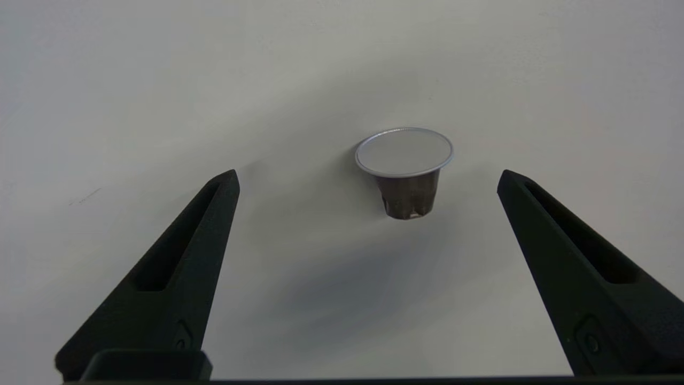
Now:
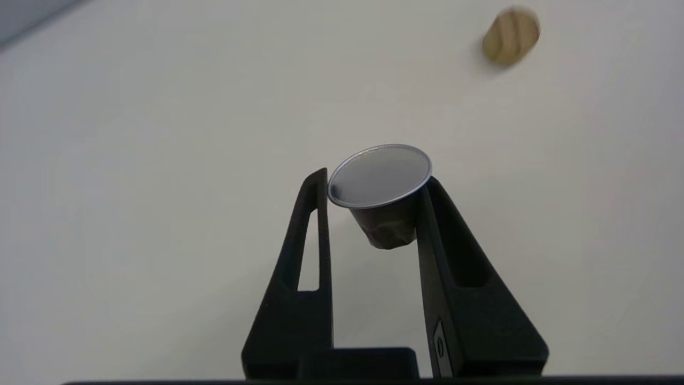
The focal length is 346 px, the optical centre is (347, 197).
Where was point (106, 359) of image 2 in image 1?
out of view
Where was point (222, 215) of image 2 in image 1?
out of view
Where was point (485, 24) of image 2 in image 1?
out of view
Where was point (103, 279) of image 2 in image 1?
out of view
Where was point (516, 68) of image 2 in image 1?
out of view
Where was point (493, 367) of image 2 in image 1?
on the gripper
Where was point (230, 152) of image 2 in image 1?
out of view
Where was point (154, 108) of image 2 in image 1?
out of view
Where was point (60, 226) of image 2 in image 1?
out of view
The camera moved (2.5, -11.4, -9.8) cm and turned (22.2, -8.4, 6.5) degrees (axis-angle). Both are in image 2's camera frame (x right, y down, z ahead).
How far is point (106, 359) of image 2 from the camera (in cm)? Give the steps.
Same point in image 1: out of view, so can't triangulate
Depth ≈ 25.4 cm
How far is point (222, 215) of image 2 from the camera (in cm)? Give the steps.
Same point in image 1: out of view, so can't triangulate
Depth ≈ 26.0 cm
